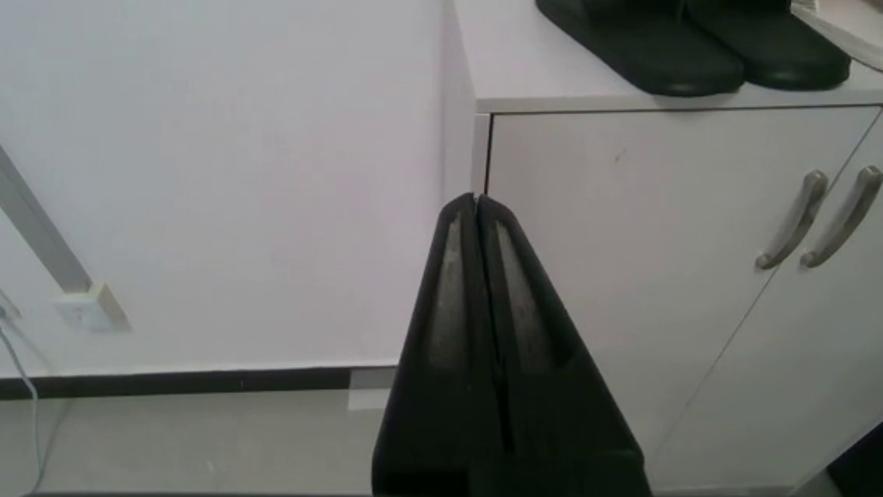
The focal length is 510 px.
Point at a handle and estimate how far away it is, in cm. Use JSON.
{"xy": [869, 179], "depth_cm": 33.2}
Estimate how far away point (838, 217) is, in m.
0.36
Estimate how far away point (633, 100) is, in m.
0.29
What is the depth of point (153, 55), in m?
0.54
